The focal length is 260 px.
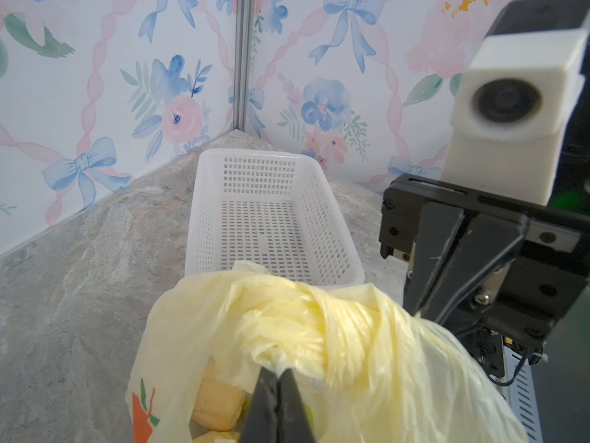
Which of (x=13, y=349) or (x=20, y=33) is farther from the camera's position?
(x=20, y=33)

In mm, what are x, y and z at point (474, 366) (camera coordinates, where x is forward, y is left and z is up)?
(99, -64, -49)

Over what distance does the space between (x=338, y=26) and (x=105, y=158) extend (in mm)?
592

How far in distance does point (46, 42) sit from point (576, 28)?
58.3 cm

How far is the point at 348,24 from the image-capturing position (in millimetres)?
619

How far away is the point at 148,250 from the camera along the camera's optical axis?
47.0cm

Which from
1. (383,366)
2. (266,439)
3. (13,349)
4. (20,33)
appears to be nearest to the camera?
(266,439)

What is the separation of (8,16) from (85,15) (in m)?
0.104

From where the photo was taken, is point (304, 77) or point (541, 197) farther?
point (304, 77)

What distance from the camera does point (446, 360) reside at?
3.84 inches

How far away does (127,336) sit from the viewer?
366mm

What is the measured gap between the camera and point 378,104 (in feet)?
2.209

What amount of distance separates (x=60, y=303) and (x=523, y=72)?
1.773 feet

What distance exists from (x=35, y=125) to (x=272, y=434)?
0.571 m

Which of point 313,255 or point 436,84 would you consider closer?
point 313,255

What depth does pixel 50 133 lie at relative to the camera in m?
0.423

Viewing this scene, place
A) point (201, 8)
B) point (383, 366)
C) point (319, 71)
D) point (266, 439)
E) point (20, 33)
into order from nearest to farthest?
point (266, 439)
point (383, 366)
point (20, 33)
point (201, 8)
point (319, 71)

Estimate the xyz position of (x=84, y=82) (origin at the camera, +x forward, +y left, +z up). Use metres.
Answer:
(0.440, 0.372, 0.230)

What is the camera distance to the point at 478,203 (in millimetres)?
144

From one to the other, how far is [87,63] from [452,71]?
2.326 ft

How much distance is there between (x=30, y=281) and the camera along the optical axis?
0.385m

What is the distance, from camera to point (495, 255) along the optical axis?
0.408 ft

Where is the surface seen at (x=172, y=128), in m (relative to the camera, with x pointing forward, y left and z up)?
(0.649, 0.313, 0.220)
